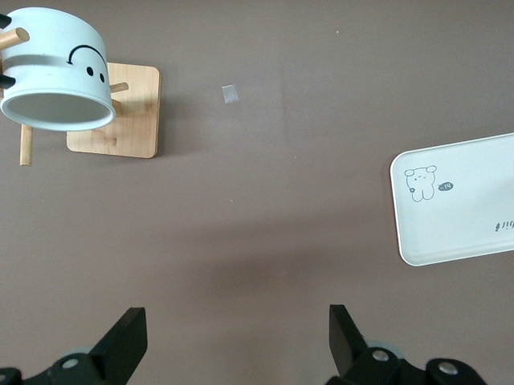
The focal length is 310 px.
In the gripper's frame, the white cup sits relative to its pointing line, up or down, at 5.6in up.
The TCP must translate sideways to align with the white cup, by 6.5in left.
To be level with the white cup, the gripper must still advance 4.7in.
